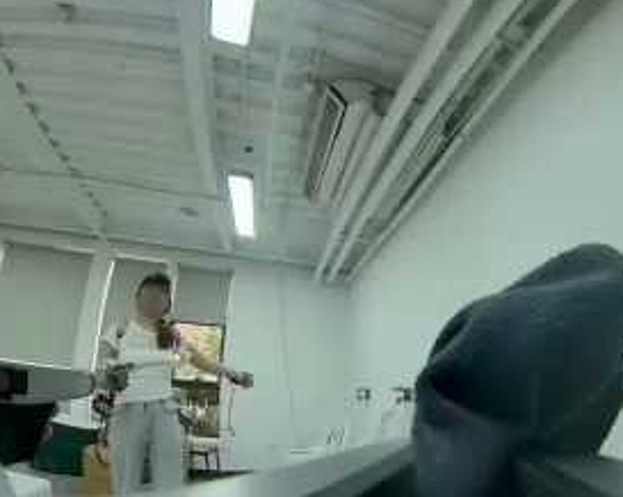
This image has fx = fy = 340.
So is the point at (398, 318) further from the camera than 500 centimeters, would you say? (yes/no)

No.

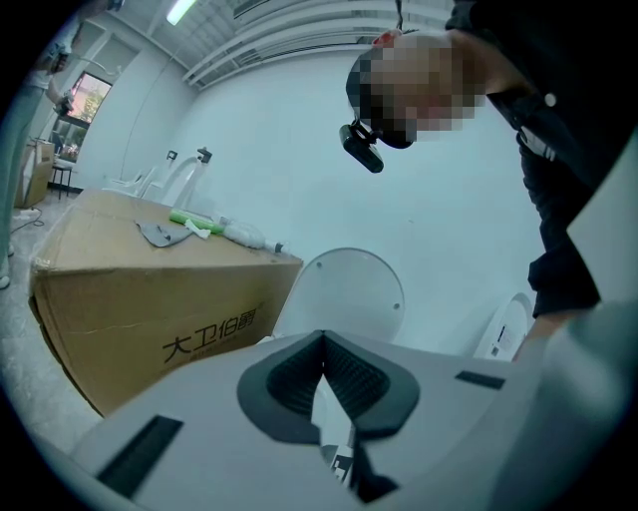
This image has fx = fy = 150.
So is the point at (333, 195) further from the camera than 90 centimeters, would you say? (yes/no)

No.

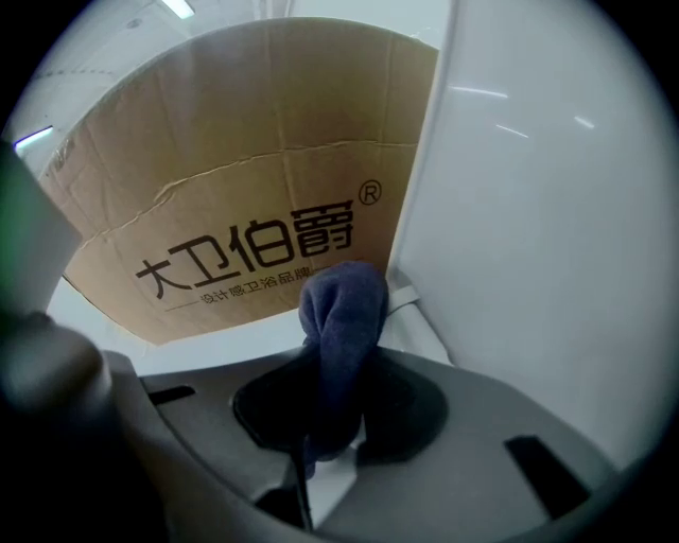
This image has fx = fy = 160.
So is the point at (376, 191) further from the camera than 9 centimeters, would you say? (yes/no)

Yes.

